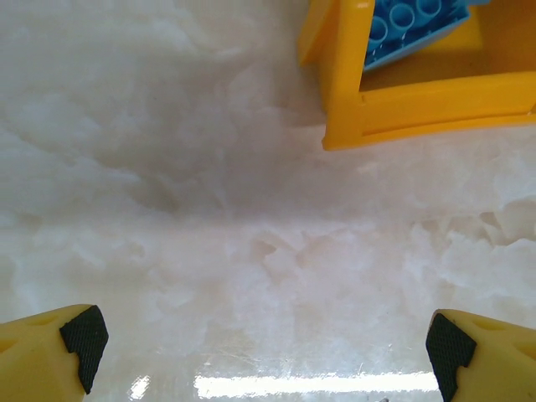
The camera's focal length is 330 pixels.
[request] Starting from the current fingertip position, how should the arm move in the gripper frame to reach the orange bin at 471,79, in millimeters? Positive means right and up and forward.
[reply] 91, 58, 85
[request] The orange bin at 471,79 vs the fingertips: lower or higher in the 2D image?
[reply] higher
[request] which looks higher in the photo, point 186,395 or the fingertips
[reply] the fingertips
